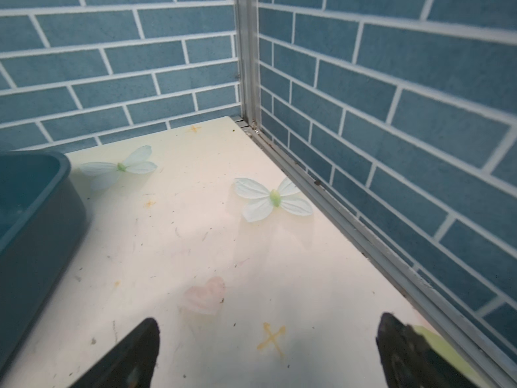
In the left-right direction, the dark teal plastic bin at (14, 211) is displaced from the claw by 0.28 meters to the left.
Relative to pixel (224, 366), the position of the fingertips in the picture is higher.
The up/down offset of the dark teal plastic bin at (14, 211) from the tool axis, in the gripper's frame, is 0.04 meters down.
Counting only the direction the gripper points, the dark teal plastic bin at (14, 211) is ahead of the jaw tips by 0.16 meters.
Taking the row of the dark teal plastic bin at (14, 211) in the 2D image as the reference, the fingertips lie below it.
